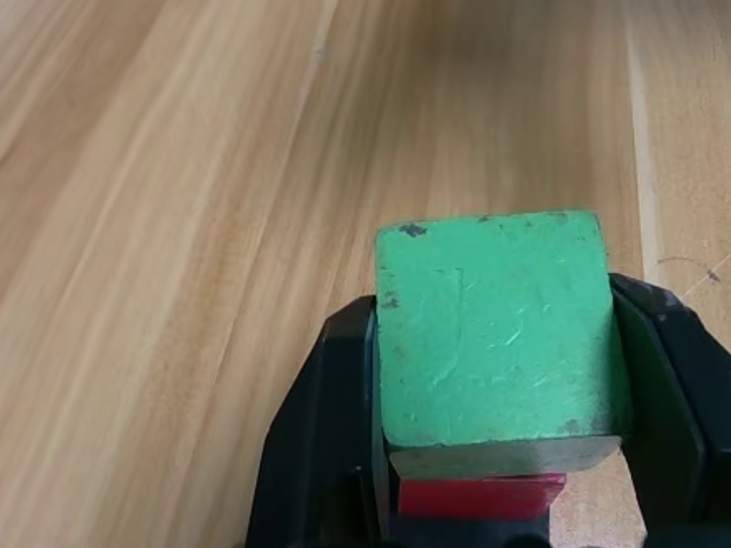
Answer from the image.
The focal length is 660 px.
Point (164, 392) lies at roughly 21.7 centimeters from the camera.
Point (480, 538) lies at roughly 18.1 centimeters from the camera.
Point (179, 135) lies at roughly 27.7 centimeters from the camera.
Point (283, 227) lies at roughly 25.2 centimeters from the camera.
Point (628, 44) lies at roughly 30.4 centimeters from the camera.
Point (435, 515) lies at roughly 18.2 centimeters from the camera.
